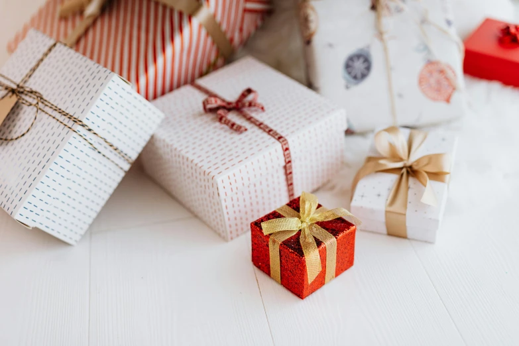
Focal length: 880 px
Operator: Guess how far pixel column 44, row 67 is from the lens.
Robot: About 105.5 cm.
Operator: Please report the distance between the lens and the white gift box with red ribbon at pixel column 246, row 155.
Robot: Depth: 100.5 cm.
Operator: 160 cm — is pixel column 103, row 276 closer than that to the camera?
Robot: yes
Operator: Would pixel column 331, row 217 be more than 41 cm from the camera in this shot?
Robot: yes
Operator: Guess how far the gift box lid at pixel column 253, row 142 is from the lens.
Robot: Looks like 102.4 cm.
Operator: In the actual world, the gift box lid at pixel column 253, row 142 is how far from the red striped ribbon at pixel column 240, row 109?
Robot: It comes to 6.9 cm.
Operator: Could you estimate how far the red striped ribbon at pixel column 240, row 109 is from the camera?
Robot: Its depth is about 107.6 cm.
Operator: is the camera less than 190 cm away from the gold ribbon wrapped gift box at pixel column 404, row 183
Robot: yes
